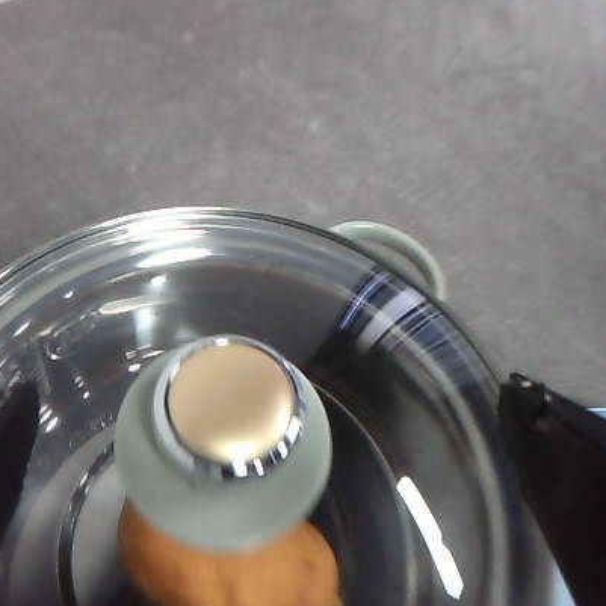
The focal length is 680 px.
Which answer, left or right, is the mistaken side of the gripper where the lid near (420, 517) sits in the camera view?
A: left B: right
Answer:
A
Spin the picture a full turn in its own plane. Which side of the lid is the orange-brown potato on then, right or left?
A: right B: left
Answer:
B
